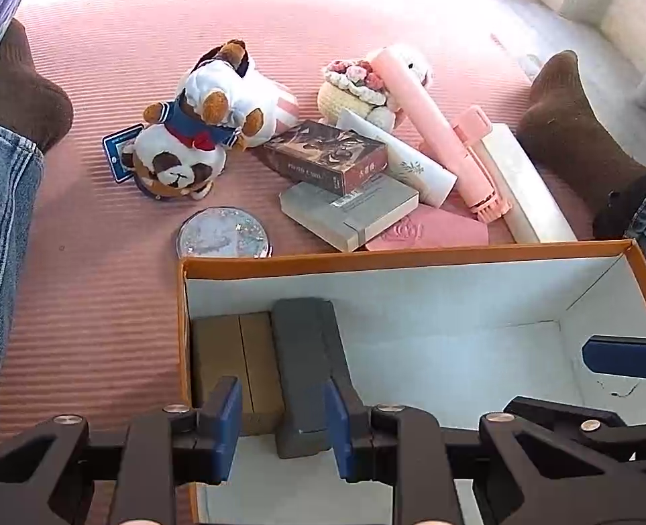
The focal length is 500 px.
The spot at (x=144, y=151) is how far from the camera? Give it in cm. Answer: 32.5 centimetres.
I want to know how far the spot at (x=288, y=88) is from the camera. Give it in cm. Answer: 47.0 centimetres.
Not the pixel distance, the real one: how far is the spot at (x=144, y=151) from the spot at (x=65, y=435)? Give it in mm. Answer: 279 millimetres.
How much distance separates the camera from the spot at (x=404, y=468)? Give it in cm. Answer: 7.9 centimetres.
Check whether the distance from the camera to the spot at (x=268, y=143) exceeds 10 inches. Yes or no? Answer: Yes.
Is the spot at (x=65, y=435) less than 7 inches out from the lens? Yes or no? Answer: Yes.
